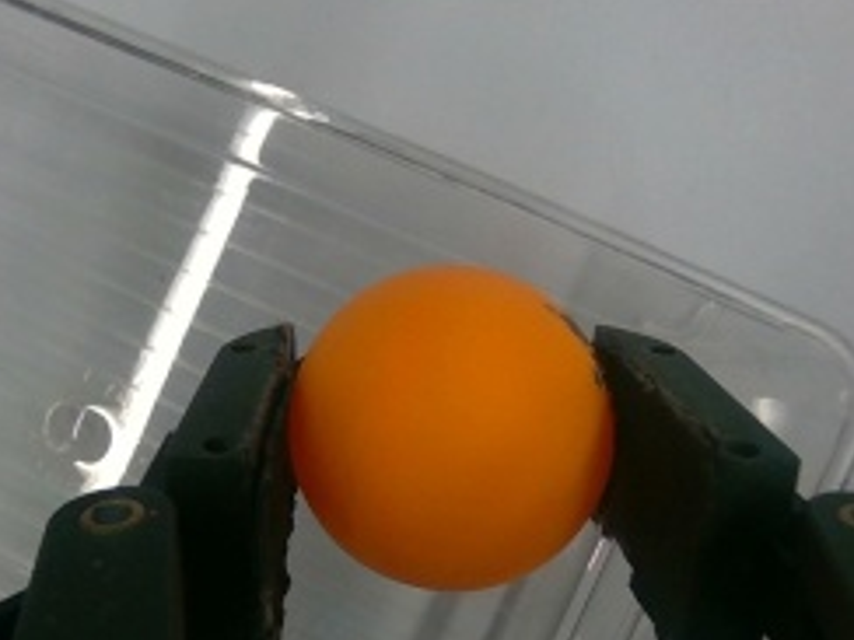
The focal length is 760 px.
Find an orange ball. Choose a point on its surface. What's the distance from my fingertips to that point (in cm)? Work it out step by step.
Where the fingertips would meet: at (442, 389), depth ≈ 11.4 cm
Orange ball: at (453, 428), depth ≈ 7.5 cm
Forward = object depth − fingertip depth = 7.5 − 11.4 = -3.9 cm
Right of the fingertips ≈ -0.2 cm
Down from the fingertips ≈ 0.1 cm
Straight-line distance = √(forward² + right² + down²) = √((-3.9)² + (-0.2)² + 0.1²) = 3.9 cm
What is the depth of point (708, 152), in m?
0.175
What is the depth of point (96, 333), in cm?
19.1
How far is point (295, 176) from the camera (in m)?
0.186
